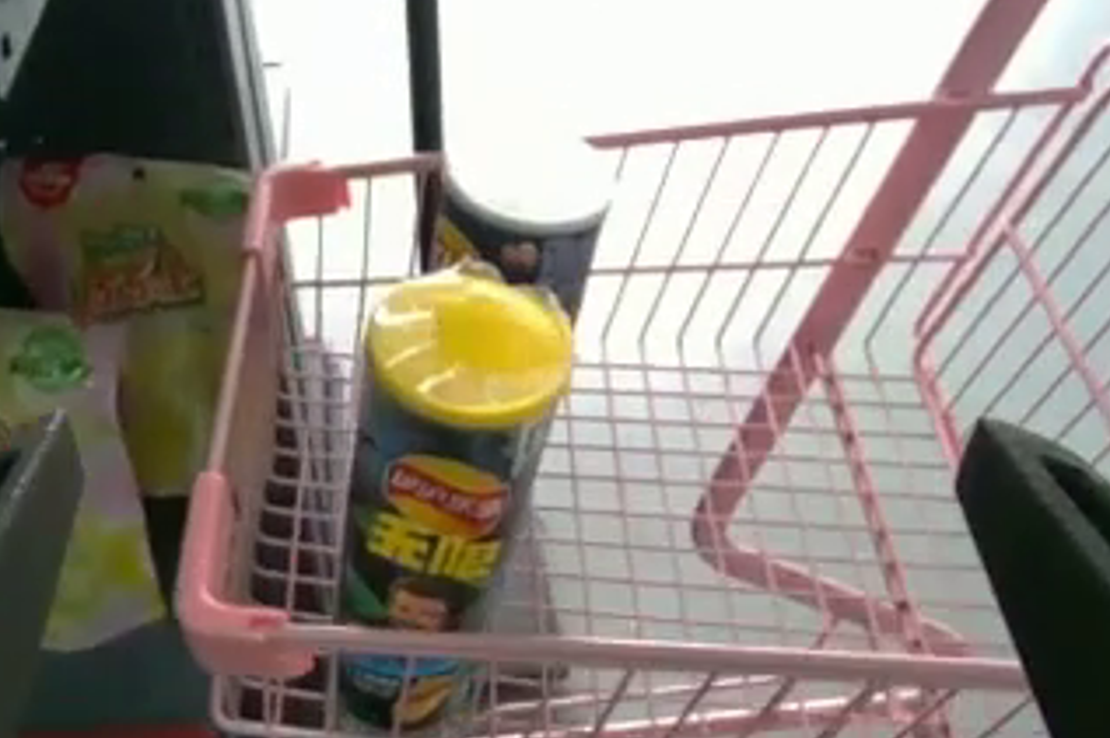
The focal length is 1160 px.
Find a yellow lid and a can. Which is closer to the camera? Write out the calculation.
Yellow lid: pixel (467, 334), depth ~ 37.5 cm
Can: pixel (519, 194), depth ~ 45.4 cm
Compare the depths: 37.5 < 45.4
Answer: yellow lid
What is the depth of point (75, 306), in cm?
68.2
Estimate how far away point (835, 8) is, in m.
2.283
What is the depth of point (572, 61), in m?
2.188
